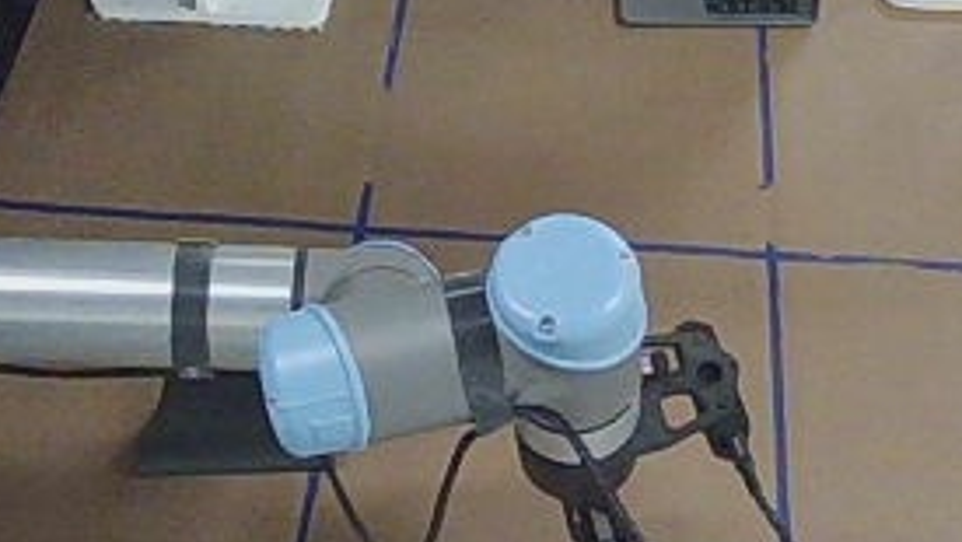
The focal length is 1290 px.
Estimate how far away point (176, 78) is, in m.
1.367
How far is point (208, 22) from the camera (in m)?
1.408
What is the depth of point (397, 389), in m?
0.631
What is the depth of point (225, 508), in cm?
108.7
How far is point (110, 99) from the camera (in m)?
1.352
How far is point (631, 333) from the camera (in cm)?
63.4
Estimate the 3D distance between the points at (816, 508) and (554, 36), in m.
0.597
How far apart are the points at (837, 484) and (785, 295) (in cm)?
19.7
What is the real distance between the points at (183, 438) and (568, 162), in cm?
46.6
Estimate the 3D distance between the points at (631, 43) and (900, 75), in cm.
28.9
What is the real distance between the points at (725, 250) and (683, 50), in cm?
26.7
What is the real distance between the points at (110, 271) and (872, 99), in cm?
87.7
